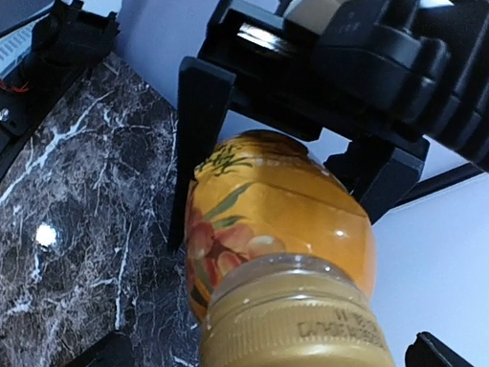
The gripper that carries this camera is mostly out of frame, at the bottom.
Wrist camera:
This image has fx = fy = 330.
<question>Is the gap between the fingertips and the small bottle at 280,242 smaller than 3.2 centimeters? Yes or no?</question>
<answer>no</answer>
